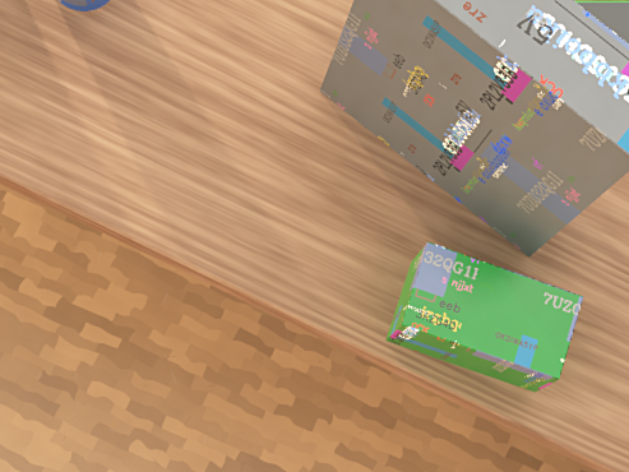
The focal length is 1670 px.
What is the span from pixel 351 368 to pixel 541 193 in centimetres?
81.9

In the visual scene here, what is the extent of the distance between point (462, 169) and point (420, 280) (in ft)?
0.304

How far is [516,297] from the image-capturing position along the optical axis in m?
1.213

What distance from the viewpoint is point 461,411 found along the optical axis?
1.961 m

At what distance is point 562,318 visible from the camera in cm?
121.3

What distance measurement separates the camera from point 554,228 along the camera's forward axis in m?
1.209

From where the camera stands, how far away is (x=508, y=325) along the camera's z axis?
1207mm

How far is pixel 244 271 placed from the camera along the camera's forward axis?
1.272m

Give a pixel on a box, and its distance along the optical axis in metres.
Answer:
(485, 318), 1.207 metres

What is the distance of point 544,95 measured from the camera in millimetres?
1030

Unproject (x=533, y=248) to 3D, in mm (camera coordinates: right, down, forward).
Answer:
(168, 9, 1273)

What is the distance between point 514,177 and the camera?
1.179m

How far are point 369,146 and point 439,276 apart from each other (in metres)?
0.145

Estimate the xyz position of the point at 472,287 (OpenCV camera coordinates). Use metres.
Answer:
(0.115, 0.038, 1.211)

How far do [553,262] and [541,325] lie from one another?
0.339ft
